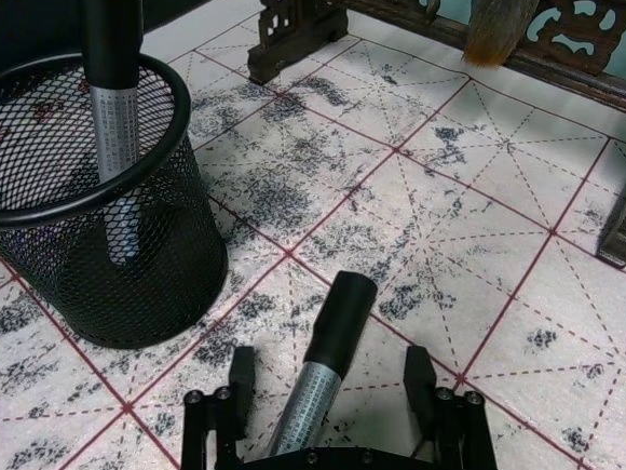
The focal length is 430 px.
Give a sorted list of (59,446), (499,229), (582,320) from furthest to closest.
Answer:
(499,229)
(582,320)
(59,446)

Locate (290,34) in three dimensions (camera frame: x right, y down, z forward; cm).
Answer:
(-1.6, -14.9, 31.0)

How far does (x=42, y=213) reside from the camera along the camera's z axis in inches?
4.40

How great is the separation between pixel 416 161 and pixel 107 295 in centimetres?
18.5

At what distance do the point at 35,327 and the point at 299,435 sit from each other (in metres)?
0.136

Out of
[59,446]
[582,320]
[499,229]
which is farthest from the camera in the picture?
[499,229]

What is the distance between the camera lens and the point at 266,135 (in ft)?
0.910

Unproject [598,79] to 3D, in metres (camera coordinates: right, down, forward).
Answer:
(0.143, -0.078, 0.209)

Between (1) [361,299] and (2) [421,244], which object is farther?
(2) [421,244]

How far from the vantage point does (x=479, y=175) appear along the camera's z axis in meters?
0.251

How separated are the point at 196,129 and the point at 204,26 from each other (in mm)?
137

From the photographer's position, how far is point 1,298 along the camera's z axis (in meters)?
0.208

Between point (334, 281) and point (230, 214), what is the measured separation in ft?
0.253

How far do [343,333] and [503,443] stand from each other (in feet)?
0.247

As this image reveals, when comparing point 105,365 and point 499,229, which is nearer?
point 105,365

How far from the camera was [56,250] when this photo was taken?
0.134 meters

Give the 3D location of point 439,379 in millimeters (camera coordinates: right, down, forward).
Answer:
(54, 62, 182)

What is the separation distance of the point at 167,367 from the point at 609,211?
24.4 centimetres

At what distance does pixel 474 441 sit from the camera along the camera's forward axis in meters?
0.128

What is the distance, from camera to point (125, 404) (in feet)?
0.583

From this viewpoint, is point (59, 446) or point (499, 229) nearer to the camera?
point (59, 446)

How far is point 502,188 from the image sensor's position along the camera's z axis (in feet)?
0.801

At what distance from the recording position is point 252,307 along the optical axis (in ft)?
0.669
